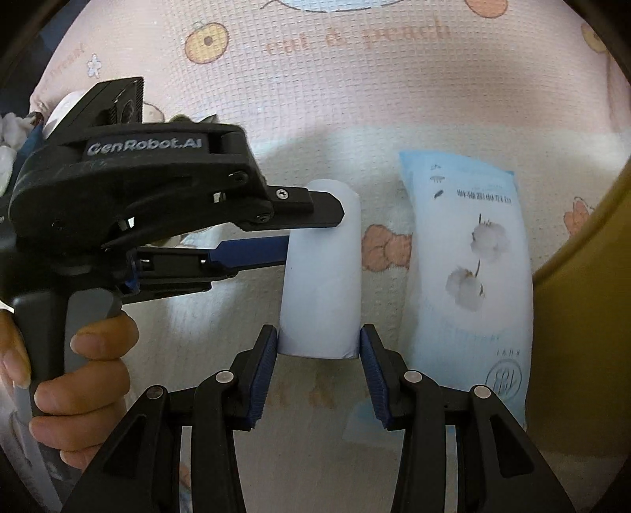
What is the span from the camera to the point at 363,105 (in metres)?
0.22

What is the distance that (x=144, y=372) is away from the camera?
6.83 inches

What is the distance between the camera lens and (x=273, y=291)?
169mm

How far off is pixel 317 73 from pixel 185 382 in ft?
1.17

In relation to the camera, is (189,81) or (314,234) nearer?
(314,234)

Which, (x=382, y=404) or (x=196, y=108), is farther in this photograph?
(x=196, y=108)

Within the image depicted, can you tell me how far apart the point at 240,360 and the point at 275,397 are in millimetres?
72

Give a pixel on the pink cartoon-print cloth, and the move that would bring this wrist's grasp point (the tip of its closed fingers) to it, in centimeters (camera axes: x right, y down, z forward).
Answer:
(354,99), offset (4.4, -22.3, 9.6)

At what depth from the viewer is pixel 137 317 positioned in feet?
0.66

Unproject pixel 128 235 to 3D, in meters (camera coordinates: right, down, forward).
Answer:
(-0.072, -0.011, 0.073)

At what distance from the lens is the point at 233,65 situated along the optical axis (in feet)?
0.75

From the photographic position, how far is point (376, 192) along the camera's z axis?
17.8 centimetres

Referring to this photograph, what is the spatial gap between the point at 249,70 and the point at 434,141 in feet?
0.81

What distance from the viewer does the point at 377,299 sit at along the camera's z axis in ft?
0.49

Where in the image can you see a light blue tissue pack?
[469,284]

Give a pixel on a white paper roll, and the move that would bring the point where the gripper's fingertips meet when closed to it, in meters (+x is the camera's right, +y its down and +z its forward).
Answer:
(321, 272), offset (0.002, -0.033, -0.012)

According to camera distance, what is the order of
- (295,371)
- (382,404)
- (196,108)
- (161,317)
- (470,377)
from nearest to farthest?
(382,404) → (470,377) → (295,371) → (161,317) → (196,108)

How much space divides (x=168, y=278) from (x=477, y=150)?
0.861 feet

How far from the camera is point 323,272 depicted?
0.382 feet

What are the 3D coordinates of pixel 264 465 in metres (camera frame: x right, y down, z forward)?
(-0.035, 0.136, 0.120)
